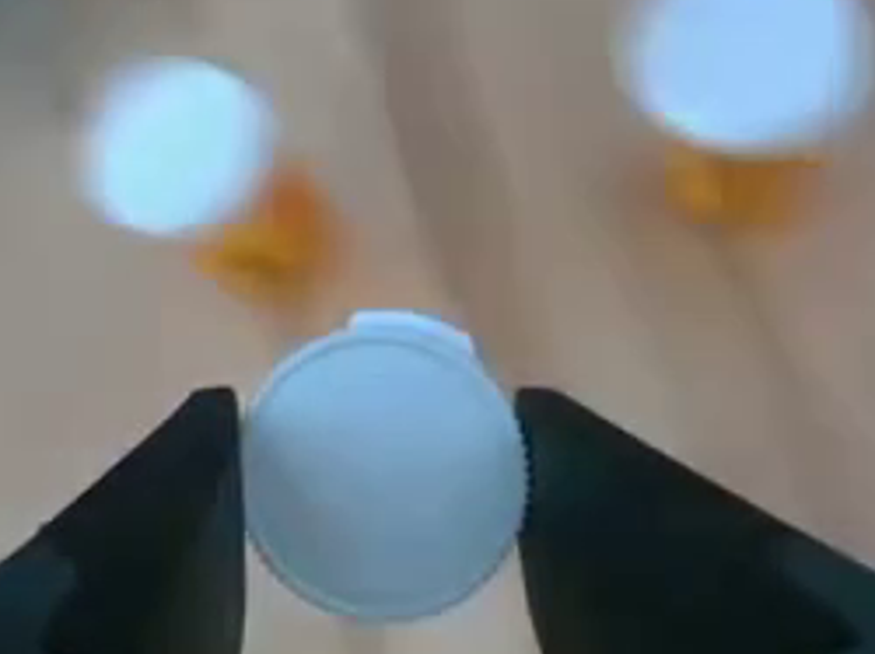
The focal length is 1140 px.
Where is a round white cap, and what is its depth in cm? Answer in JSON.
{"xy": [386, 463], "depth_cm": 10.5}
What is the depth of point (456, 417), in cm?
10.4
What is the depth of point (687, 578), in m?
0.069
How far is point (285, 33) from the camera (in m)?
0.352
